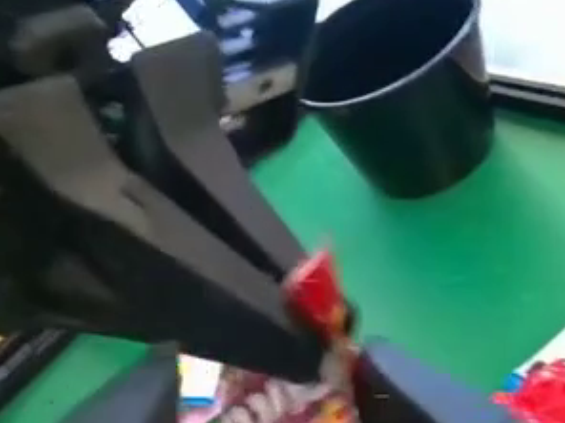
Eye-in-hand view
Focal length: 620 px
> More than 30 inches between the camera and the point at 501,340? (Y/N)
N
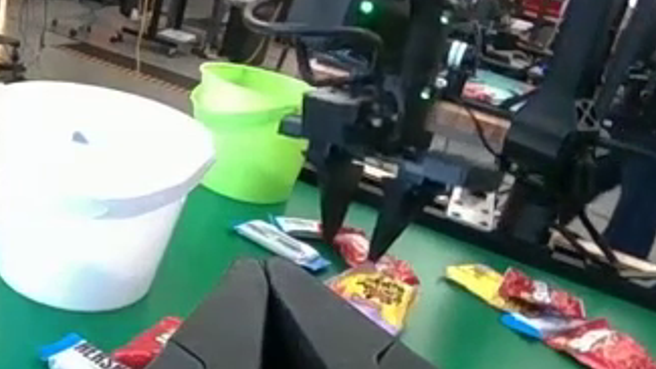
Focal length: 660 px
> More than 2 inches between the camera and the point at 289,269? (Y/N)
Y
